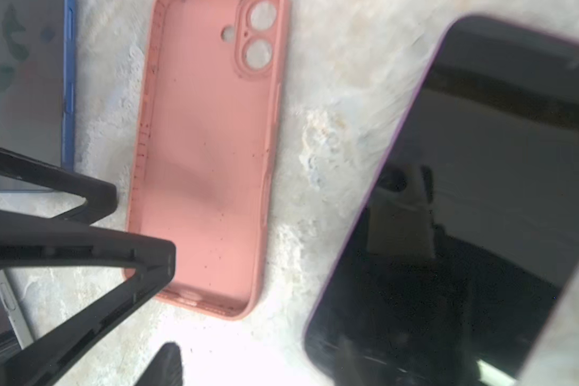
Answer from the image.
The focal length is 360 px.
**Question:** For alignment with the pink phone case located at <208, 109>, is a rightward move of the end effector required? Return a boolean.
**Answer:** false

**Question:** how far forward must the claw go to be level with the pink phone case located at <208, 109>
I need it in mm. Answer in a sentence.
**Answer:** The approach depth from the fingertips to the pink phone case located at <208, 109> is about 111 mm.

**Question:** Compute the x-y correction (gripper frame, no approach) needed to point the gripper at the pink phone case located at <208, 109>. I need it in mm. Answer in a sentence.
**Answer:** The alignment correction needed for the pink phone case located at <208, 109> in gripper coordinates is 23 mm left and 27 mm up.

